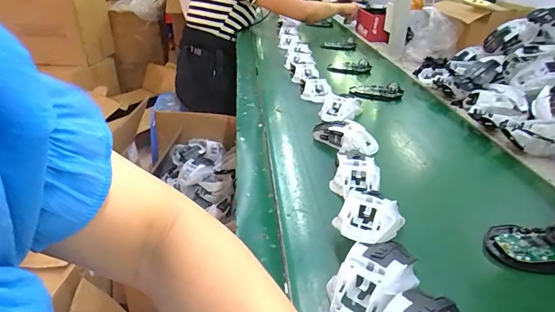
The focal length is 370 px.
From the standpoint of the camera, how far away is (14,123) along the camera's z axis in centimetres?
16.4

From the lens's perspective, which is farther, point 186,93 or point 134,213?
point 186,93

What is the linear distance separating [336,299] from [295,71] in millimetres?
685

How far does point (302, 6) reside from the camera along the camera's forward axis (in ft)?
4.512

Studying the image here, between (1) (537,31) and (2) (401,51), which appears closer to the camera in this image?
(1) (537,31)

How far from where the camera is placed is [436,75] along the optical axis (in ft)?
2.850

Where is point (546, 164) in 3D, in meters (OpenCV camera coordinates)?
(0.420, 0.014, 0.581)

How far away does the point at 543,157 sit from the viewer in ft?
1.983

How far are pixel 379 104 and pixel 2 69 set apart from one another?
29.10 inches

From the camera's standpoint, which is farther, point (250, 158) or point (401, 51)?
point (401, 51)

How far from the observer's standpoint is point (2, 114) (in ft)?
0.532

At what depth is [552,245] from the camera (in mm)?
412

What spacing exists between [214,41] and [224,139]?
16.84 inches

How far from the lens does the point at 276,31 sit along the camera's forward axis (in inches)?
53.82

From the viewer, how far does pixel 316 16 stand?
1442 millimetres

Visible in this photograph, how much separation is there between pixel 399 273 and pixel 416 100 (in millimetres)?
577

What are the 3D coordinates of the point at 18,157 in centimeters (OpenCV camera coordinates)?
(-11.9, 0.1, 17.1)

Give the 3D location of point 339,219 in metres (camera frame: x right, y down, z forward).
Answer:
(0.070, 0.071, 0.416)

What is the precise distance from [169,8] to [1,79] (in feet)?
7.068

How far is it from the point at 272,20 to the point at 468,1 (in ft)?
3.169

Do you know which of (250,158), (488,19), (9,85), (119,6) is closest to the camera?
(9,85)

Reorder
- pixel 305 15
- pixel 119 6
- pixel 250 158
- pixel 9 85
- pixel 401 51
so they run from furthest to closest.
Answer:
pixel 119 6 > pixel 305 15 > pixel 401 51 > pixel 250 158 > pixel 9 85

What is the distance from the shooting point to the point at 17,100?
0.165 meters
